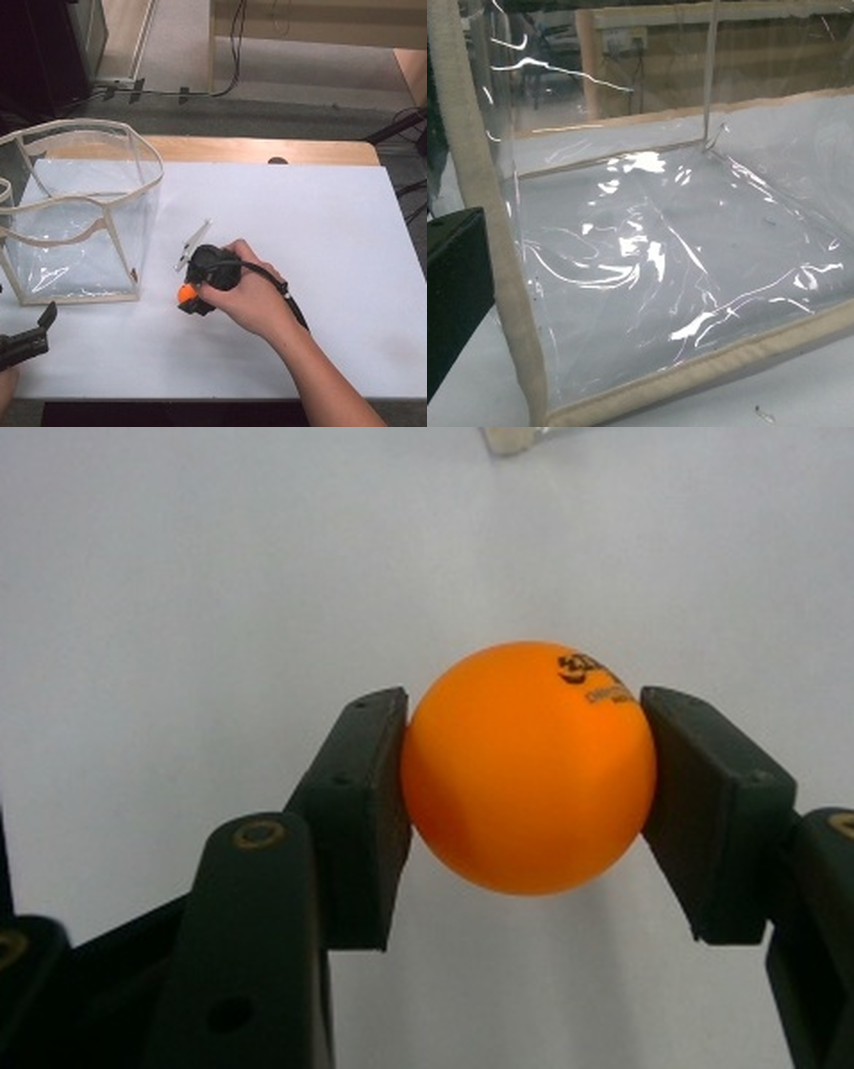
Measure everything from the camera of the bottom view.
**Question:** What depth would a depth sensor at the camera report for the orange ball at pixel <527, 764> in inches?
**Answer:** Estimated at 3.5 in.

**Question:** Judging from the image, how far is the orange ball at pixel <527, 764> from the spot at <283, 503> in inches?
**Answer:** It's about 4.9 in.

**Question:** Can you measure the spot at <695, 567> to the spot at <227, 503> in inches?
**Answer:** About 5.2 in.

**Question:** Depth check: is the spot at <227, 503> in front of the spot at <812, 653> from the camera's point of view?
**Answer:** No.

